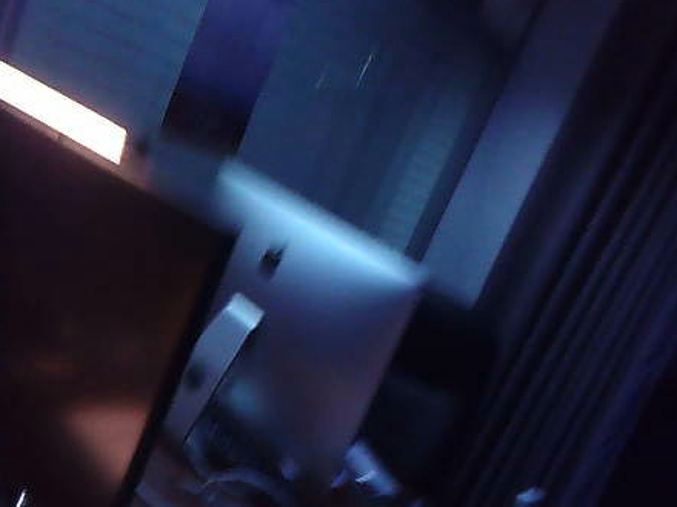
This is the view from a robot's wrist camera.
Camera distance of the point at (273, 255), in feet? Its depth is about 4.4 feet.
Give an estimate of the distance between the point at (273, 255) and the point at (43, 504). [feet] roughly 2.2 feet
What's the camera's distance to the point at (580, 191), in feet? Depth: 8.6 feet.
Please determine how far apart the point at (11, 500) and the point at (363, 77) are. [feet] About 6.9 feet.
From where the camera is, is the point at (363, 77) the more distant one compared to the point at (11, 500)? yes
